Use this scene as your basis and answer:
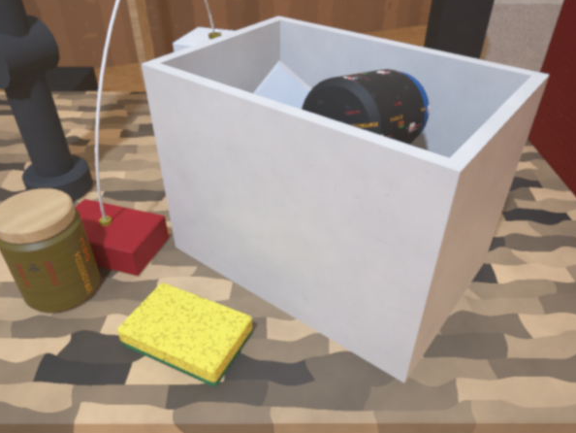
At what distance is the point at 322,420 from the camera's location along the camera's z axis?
395 millimetres

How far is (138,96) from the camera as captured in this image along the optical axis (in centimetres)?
91.8

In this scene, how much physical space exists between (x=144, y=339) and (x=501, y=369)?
12.83 inches

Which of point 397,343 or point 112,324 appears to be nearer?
point 397,343

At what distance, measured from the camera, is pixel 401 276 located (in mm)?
362

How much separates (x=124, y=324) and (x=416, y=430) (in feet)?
0.907

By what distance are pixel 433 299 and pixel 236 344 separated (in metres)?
0.179

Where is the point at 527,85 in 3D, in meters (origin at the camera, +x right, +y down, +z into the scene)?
(0.197, -0.108, 0.396)

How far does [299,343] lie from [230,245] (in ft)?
0.396

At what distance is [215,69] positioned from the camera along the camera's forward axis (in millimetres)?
497

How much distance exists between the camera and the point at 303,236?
0.412 metres

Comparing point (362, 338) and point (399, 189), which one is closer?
point (399, 189)

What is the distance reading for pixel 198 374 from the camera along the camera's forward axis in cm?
41.8

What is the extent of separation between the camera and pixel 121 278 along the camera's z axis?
527 millimetres

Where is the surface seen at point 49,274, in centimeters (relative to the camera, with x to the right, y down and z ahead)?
(-22.6, 5.5, 45.3)

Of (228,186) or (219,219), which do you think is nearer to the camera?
(228,186)

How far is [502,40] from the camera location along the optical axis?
231.7 centimetres
